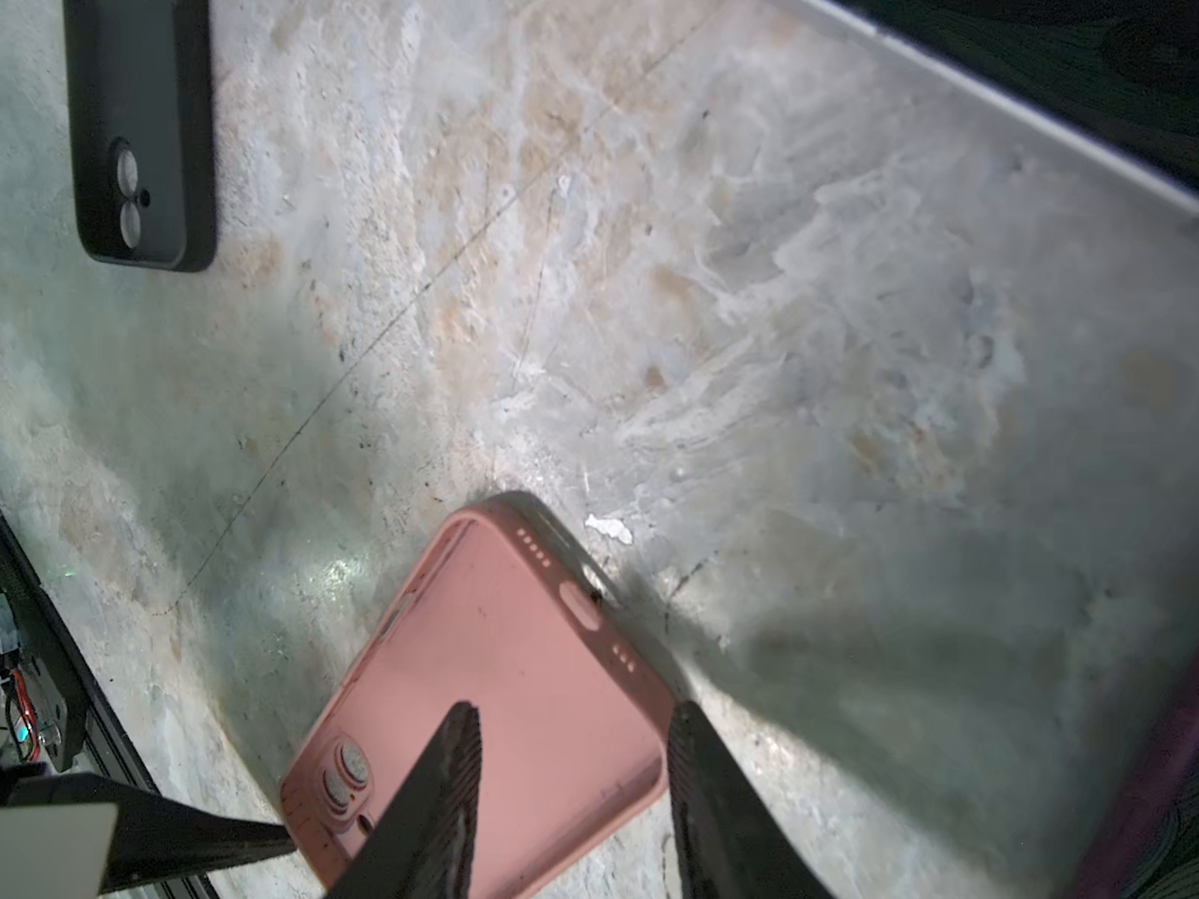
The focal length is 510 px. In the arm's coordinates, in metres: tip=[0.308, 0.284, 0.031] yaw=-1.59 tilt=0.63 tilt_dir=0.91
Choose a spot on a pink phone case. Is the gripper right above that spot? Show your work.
Pink phone case: at (492, 631)
Where the gripper would land: (605, 684)
Offset right in the picture: about -0.035 m
Offset up in the picture: about 0.000 m
Picture right, in the arm's axes = (cos(yaw), sin(yaw)) = (cos(-1.59), sin(-1.59)) = (-0.019, -1.000)
Picture up, in the arm's axes = (-sin(yaw), cos(yaw)) = (1.000, -0.019)
Move = offset right * picture right + offset up * picture up = -0.035 * (-0.019, -1.000) + 0.000 * (1.000, -0.019) = (0.001, 0.035) m
Goal = tip + move = (0.308, 0.284) + (0.001, 0.035) = (0.309, 0.319) m
Length of the move = sqrt(0.001^2 + 0.035^2) = 0.035 m
Lined up (within 0.02 m)? 0.035 >= 0.02, so no
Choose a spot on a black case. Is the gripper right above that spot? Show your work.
Black case: at (138, 45)
Where the gripper would land: (605, 684)
Offset right in the picture: about -0.179 m
Offset up in the picture: about 0.172 m
Picture right, in the arm's axes = (cos(yaw), sin(yaw)) = (cos(-1.59), sin(-1.59)) = (-0.019, -1.000)
Picture up, in the arm's axes = (-sin(yaw), cos(yaw)) = (1.000, -0.019)
Move = offset right * picture right + offset up * picture up = -0.179 * (-0.019, -1.000) + 0.172 * (1.000, -0.019) = (0.175, 0.176) m
Goal = tip + move = (0.308, 0.284) + (0.175, 0.176) = (0.483, 0.460) m
Length of the move = sqrt(0.175^2 + 0.176^2) = 0.248 m
Lined up (within 0.02 m)? 0.248 >= 0.02, so no
